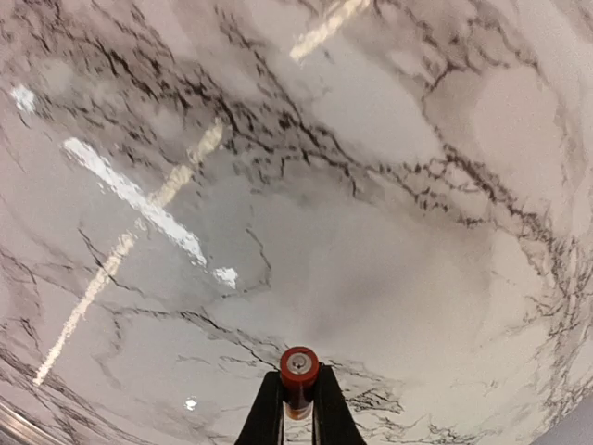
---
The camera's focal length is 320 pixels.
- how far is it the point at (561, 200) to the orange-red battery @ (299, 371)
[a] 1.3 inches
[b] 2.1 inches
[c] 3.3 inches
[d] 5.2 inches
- d
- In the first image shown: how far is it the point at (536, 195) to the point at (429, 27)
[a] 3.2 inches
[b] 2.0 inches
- a
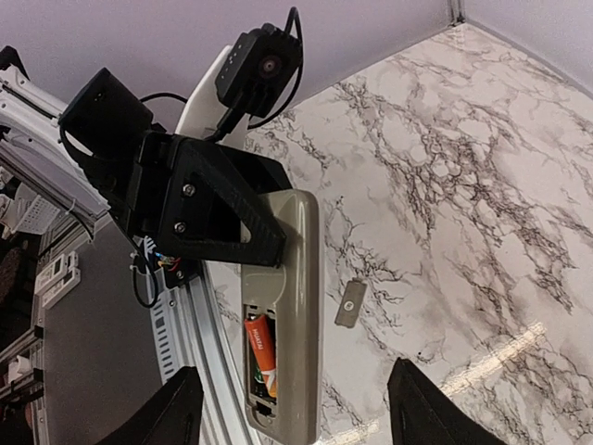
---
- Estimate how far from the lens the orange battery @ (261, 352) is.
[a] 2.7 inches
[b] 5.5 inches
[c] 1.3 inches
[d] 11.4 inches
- b
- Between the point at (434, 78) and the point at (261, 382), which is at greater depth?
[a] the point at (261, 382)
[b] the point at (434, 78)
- b
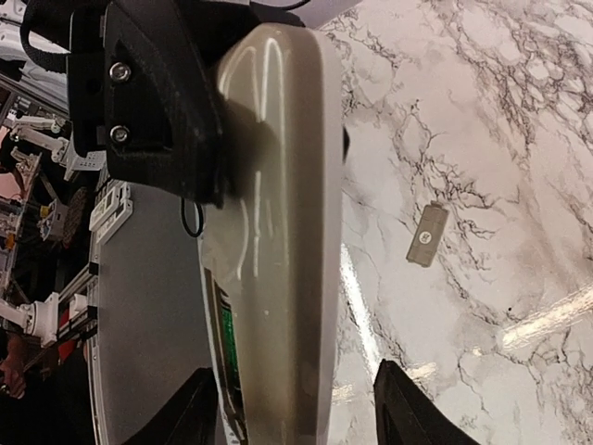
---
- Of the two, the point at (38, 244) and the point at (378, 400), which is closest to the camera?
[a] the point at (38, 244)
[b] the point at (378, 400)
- b
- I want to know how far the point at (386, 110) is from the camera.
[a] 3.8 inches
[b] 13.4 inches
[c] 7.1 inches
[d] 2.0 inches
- b
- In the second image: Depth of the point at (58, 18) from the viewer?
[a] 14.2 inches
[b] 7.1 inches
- a
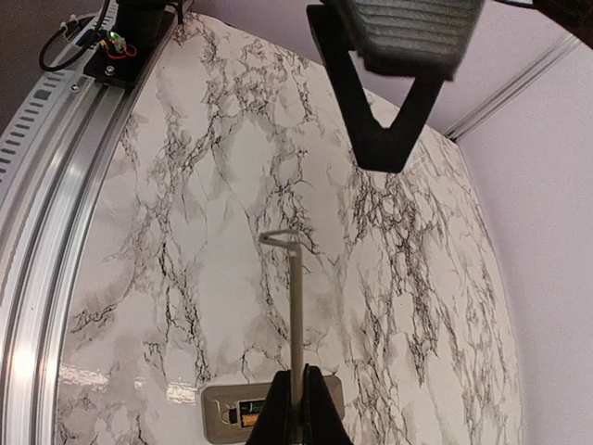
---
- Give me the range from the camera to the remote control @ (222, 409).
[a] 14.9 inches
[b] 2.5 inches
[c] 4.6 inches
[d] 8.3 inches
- d
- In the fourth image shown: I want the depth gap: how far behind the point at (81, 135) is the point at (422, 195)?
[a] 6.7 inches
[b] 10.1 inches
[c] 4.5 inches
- b
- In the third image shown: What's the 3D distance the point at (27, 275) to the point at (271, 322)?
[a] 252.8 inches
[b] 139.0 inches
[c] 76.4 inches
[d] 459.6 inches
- b
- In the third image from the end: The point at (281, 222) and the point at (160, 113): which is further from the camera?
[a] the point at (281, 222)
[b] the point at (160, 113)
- b
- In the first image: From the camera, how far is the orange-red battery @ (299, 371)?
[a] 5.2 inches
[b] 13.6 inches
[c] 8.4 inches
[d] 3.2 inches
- d
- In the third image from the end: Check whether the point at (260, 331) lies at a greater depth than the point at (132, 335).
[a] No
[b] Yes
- a
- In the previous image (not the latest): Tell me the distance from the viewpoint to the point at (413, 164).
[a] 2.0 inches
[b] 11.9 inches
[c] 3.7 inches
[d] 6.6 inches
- b
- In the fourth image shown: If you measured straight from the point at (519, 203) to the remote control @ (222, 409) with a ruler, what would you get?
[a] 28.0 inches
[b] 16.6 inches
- a
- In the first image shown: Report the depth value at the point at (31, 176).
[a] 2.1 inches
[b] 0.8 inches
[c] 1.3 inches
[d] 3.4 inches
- d
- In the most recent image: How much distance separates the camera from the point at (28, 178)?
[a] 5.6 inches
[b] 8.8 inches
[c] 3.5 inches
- b
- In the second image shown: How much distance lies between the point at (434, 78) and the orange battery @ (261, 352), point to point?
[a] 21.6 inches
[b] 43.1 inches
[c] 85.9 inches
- a
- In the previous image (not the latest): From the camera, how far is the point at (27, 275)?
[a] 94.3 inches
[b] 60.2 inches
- a
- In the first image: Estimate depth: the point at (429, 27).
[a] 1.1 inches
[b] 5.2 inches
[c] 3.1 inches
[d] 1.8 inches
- c
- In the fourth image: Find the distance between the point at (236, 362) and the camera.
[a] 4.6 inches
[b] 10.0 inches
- b
